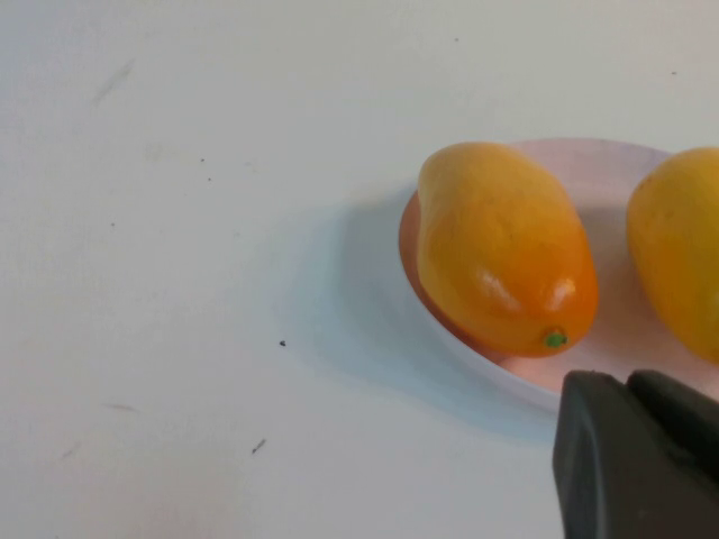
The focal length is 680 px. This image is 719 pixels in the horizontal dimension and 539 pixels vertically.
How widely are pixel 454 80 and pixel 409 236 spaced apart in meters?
0.19

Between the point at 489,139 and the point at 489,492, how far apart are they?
0.756 feet

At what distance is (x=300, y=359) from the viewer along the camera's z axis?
280mm

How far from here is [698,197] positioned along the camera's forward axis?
0.26m

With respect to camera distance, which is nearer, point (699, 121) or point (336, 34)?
point (699, 121)

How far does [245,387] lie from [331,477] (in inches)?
2.12

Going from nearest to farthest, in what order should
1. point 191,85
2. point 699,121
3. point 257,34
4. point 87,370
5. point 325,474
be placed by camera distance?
point 325,474, point 87,370, point 699,121, point 191,85, point 257,34

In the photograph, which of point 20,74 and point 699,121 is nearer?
point 699,121

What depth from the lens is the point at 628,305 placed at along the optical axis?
0.29 metres

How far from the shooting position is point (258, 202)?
14.30 inches

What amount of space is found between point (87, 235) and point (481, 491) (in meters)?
0.23

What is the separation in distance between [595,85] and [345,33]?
19.2 cm

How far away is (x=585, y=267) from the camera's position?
0.24 meters

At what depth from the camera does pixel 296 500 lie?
233 mm

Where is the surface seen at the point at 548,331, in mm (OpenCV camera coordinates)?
(68, 19, 238)

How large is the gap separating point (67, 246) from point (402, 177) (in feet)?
0.58

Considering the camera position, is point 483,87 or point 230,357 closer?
point 230,357

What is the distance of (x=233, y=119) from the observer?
0.43 metres

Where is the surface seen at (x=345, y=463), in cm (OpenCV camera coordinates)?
(-0.3, 6.6, 24.3)

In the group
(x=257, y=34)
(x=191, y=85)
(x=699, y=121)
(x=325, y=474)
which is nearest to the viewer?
(x=325, y=474)

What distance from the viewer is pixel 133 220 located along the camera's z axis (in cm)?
35.5

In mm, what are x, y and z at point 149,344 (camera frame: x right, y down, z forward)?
(-87, 28, 290)

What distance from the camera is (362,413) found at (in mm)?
259
